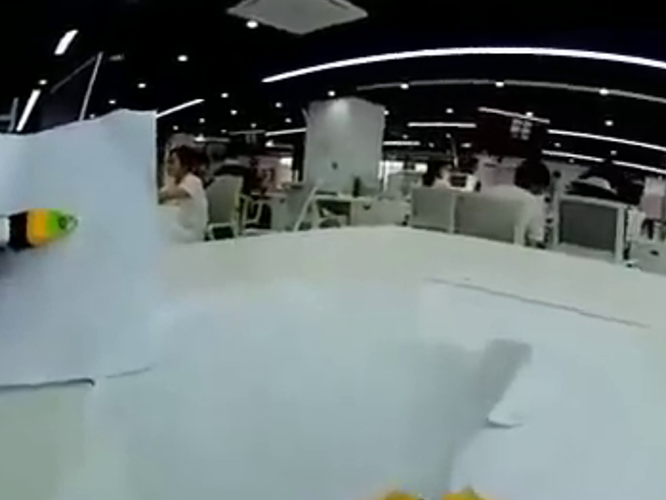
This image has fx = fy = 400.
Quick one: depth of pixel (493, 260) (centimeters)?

69.8

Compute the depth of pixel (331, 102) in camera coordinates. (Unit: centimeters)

550.4

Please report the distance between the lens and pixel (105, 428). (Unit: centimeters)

16.4

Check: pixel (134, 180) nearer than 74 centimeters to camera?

yes

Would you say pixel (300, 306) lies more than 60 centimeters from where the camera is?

no

